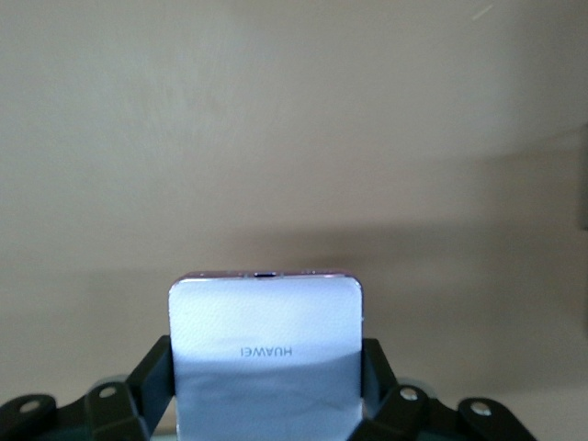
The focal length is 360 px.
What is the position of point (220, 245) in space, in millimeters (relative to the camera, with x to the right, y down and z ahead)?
(-61, 19, 288)

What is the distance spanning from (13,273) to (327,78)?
0.294 m

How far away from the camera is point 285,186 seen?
0.285 m

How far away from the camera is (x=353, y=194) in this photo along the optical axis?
0.947ft

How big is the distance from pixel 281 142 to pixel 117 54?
139 millimetres

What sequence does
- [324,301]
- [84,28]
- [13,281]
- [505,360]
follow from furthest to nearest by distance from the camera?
[505,360] > [13,281] > [84,28] > [324,301]

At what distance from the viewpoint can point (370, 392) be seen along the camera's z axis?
0.129m

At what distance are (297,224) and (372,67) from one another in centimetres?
13.7

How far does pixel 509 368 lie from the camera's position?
31.7 cm

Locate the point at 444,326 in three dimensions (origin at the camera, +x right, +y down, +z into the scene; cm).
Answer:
(12.9, 9.1, 30.8)

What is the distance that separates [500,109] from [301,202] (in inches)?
6.99

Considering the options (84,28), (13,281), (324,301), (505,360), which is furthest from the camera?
(505,360)

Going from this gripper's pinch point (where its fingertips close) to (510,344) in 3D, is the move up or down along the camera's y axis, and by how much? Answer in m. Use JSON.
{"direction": "down", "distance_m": 0.049}

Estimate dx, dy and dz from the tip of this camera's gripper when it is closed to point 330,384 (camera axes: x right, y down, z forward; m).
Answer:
(0.024, 0.002, -0.029)

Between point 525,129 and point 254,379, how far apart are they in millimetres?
290

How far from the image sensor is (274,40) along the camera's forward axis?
0.270 metres

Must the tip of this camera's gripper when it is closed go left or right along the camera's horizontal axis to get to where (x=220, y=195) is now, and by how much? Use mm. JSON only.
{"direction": "left", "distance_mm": 49}

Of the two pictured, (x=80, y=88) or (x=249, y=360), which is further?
(x=80, y=88)

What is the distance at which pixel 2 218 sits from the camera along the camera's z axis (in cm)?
27.6

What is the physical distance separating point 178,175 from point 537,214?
29.9 cm

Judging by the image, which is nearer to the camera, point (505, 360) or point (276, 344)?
point (276, 344)

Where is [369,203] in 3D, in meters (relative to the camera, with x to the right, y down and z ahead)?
(0.060, -0.015, 0.290)

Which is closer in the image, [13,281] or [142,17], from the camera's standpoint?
[142,17]

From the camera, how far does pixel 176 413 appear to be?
0.138m

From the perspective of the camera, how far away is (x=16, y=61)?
0.262 metres

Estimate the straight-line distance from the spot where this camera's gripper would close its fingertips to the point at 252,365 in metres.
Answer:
0.031

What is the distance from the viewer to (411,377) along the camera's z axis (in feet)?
1.026
